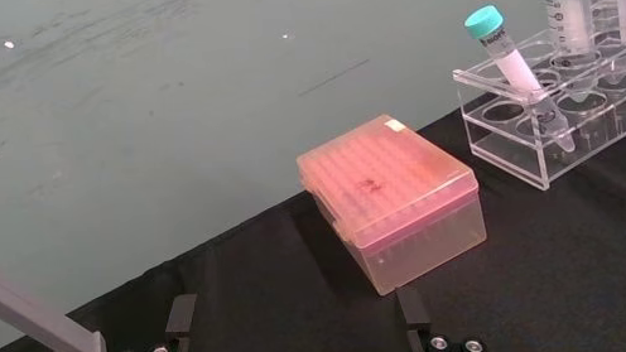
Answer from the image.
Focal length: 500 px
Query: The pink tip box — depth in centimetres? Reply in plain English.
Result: Roughly 30.2 cm from the viewpoint.
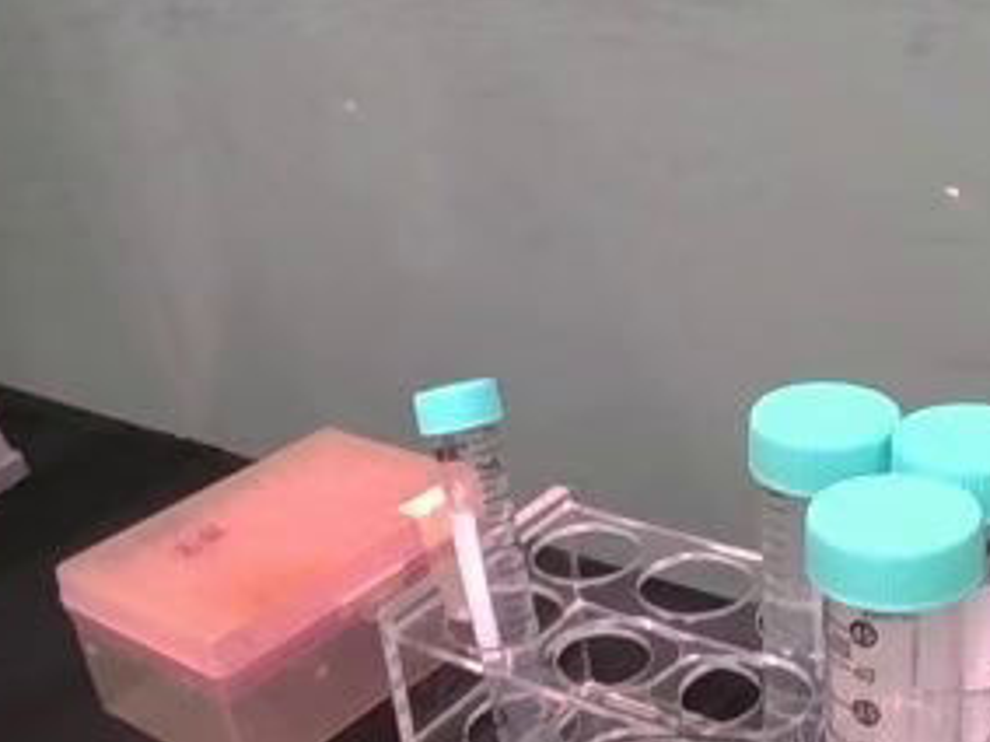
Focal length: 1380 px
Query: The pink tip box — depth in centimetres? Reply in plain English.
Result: Roughly 39.4 cm from the viewpoint.
